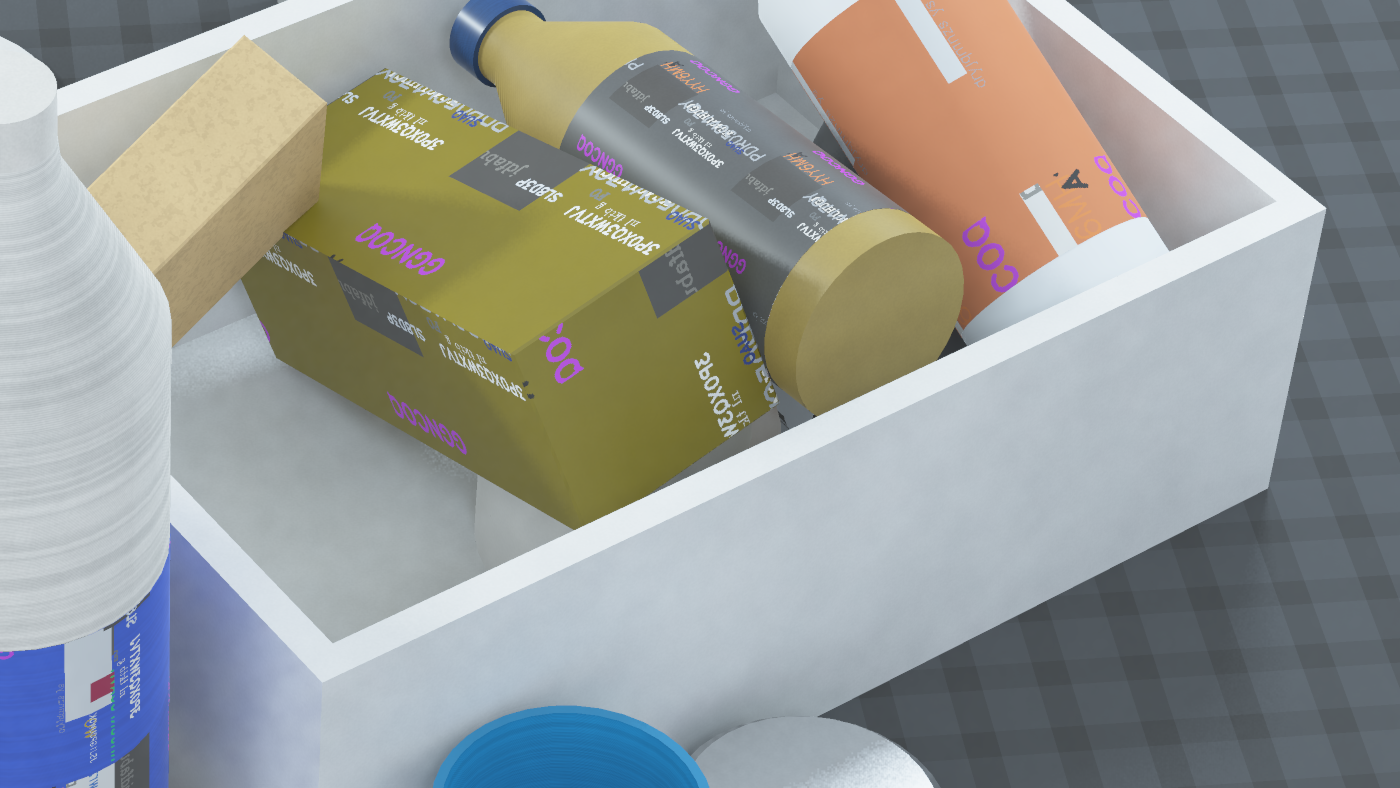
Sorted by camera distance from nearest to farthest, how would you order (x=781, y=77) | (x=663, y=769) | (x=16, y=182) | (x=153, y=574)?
(x=16, y=182), (x=153, y=574), (x=663, y=769), (x=781, y=77)

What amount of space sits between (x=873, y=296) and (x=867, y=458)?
0.163 feet

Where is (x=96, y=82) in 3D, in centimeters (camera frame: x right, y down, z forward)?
(-18.9, -9.8, 155.0)

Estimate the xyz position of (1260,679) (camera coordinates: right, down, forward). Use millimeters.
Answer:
(177, 90, 1562)

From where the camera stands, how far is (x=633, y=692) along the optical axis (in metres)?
1.462

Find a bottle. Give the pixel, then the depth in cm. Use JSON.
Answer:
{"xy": [744, 170], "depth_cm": 149.9}

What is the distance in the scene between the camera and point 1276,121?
1.776 m

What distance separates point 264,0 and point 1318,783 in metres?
0.504

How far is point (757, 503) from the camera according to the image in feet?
4.741

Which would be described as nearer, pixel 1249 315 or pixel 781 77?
pixel 1249 315

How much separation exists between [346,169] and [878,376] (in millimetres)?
188

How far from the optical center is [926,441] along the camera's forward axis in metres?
1.483

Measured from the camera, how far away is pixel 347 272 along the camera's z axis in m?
1.513

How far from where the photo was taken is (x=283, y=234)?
154.2 cm

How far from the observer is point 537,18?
1.598m

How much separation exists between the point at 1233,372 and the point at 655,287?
0.713 ft

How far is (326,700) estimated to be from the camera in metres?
1.368

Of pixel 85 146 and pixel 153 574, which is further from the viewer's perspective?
pixel 85 146
